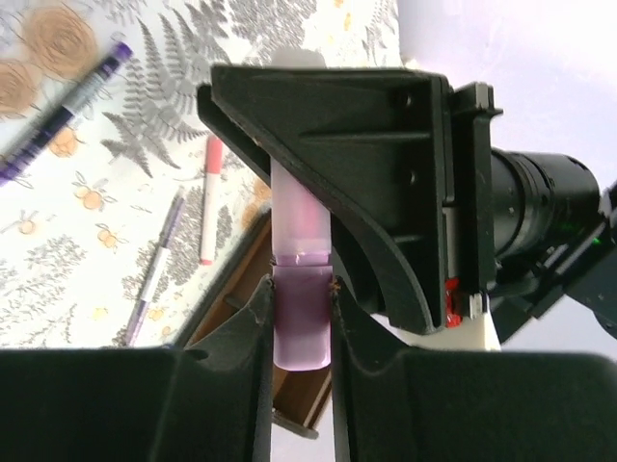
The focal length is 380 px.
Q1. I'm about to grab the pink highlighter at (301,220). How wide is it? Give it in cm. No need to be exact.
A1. approx. 2 centimetres

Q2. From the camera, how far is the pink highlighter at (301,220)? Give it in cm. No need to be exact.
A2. approx. 14 centimetres

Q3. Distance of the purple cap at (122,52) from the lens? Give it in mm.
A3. approx. 244 millimetres

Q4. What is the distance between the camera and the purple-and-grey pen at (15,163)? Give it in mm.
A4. approx. 212 millimetres

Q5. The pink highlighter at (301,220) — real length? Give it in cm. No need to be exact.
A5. approx. 7 centimetres

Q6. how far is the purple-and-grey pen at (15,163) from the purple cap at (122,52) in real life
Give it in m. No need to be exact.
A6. approx. 0.10 metres

